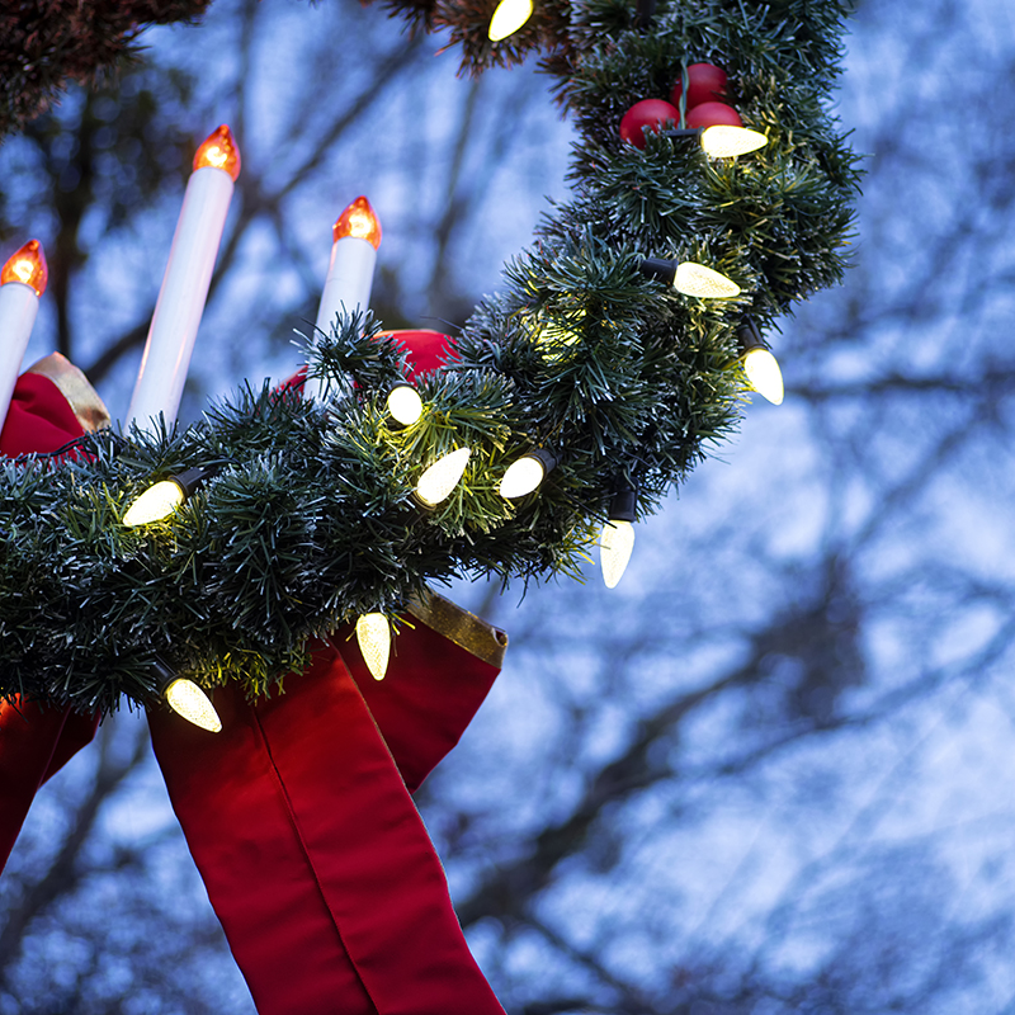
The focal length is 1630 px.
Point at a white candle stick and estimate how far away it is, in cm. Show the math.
Location: (185, 283)
Endpoints: (146, 426), (226, 124)
Span in the image = √((226 − 146)² + (426 − 124)²) = 312 px
Actual span ≈ 22.6 cm
Depth = focal length × actual span / span in the image = 1630 × 22.6 / 312 = 118.1 cm
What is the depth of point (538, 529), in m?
1.067
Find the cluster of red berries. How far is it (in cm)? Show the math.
Location: (695, 105)
Endpoints: (619, 130), (725, 90)
Span in the image = √((725 − 619)² + (130 − 90)²) = 113 px
Actual span ≈ 8.2 cm
Depth = focal length × actual span / span in the image = 1630 × 8.2 / 113 = 118.3 cm
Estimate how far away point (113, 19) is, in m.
1.459
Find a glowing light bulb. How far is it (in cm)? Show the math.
Location: (690, 277)
Endpoints: (638, 261), (739, 292)
Span in the image = √((739 − 638)² + (292 − 261)²) = 106 px
Actual span ≈ 6.8 cm
Depth = focal length × actual span / span in the image = 1630 × 6.8 / 106 = 104.6 cm
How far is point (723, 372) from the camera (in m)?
1.100
